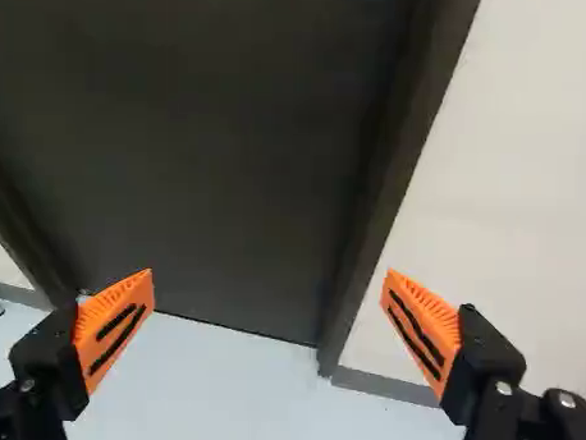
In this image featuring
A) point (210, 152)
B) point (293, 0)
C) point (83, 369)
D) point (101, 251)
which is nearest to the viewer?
point (83, 369)

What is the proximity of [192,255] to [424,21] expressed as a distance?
64.2cm

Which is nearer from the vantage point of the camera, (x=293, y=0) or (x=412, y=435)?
(x=293, y=0)

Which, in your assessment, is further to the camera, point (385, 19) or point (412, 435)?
point (412, 435)

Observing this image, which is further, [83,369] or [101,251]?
[101,251]

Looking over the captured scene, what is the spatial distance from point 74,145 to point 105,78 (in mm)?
186

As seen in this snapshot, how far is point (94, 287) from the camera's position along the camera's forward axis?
950 millimetres

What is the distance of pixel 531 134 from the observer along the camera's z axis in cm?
40.5

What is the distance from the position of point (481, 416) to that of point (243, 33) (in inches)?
18.24

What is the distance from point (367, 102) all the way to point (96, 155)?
1.742 feet

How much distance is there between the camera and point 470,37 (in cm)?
35.0

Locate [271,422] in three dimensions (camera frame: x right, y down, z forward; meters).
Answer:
(-0.057, 0.521, 0.805)

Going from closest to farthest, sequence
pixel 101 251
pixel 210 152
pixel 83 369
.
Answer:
pixel 83 369, pixel 210 152, pixel 101 251

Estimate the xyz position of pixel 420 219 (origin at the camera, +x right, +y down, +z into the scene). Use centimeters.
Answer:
(20.0, -0.2, 51.1)

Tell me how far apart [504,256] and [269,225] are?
40.6 cm

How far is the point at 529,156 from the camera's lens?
42.3 cm

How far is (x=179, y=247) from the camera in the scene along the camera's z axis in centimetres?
73.4

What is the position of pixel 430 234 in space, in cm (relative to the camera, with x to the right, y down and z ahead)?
(22.1, 2.3, 52.7)

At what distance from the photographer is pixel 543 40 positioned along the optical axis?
342 millimetres

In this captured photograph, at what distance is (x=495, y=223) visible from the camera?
493 mm

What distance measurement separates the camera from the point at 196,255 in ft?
2.441

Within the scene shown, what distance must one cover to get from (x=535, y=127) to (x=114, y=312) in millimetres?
486

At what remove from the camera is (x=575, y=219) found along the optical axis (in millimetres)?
467
